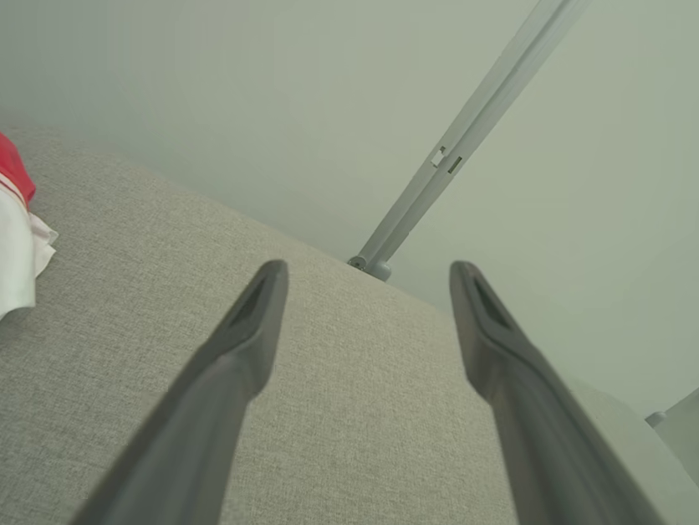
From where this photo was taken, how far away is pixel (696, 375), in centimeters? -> about 104.7 cm
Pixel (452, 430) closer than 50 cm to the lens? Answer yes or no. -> yes
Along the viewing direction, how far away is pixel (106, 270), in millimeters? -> about 281 mm
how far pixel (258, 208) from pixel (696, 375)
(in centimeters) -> about 119.5 cm
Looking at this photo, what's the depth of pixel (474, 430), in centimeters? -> about 36.2 cm
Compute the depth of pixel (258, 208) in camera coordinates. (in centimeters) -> about 74.9 cm
